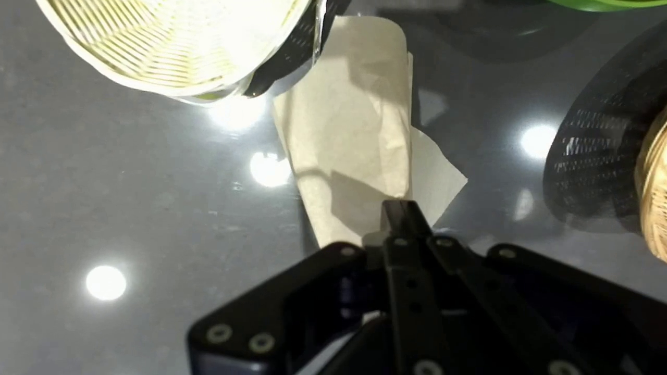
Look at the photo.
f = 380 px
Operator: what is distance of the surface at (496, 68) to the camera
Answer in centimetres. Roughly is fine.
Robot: 33
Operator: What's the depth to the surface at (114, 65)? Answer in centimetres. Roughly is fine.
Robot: 22
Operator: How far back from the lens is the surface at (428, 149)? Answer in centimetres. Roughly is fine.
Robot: 35
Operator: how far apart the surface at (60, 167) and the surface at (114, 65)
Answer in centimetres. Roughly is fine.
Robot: 17
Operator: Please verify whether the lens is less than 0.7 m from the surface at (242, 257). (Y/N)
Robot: Y
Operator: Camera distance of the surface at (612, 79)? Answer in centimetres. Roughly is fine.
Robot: 34
